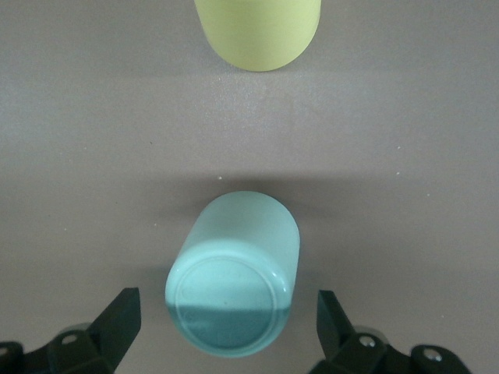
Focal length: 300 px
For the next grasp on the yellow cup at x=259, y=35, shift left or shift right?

Right

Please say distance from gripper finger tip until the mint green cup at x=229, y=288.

4 centimetres

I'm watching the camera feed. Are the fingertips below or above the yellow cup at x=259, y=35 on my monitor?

Below

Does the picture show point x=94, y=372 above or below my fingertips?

Below

